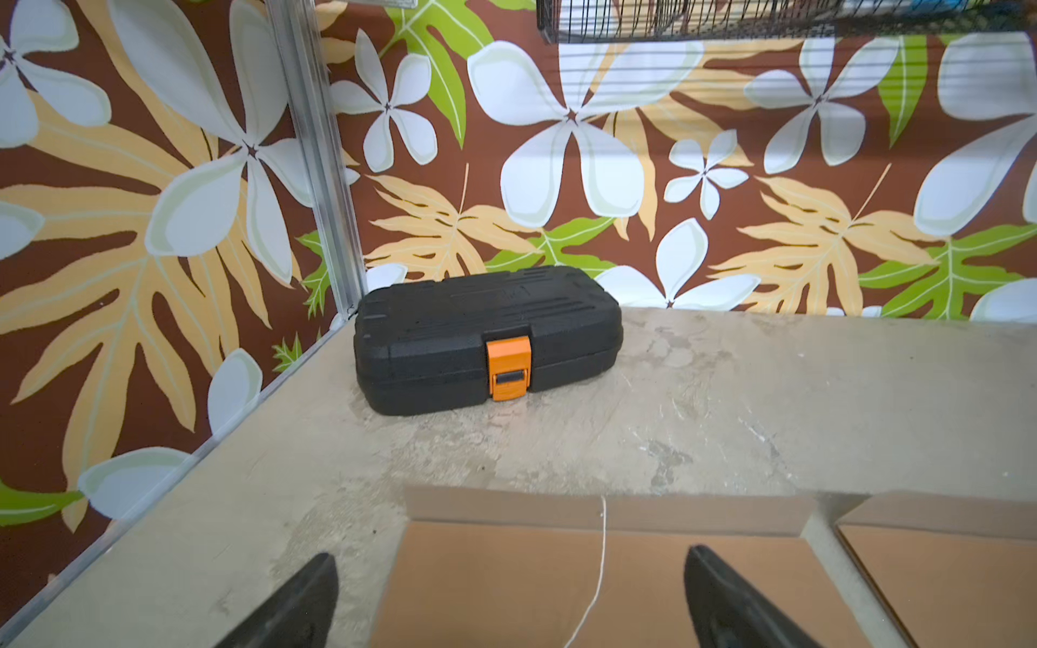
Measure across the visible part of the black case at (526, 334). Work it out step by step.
Physical span ≈ 22.4 cm
Opposite edges: (355, 355), (621, 323)
Span in pixels = sqrt((621 - 355)^2 + (355 - 323)^2) = 268 px
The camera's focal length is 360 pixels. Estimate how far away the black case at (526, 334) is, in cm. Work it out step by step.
Distance from the camera = focal length * physical span / span in pixels = 360 * 22.4 / 268 = 30.1 cm
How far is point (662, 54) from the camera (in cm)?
38.9
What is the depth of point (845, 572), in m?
0.195
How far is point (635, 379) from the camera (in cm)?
35.1
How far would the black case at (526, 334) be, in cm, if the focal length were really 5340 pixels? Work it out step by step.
Distance from the camera = focal length * physical span / span in pixels = 5340 * 22.4 / 268 = 446.3 cm
